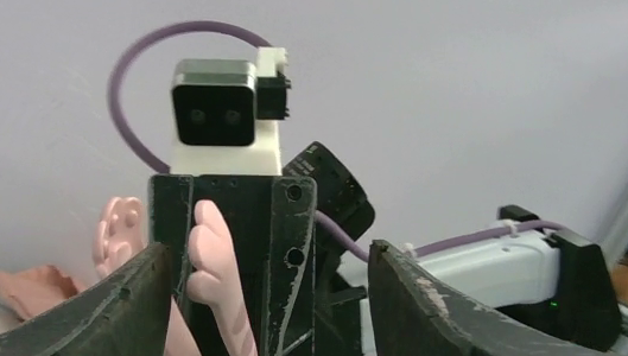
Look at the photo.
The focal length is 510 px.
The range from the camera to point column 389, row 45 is 74.5 centimeters.
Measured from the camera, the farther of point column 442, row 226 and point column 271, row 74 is point column 442, row 226.
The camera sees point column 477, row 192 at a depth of 78.3 centimeters.
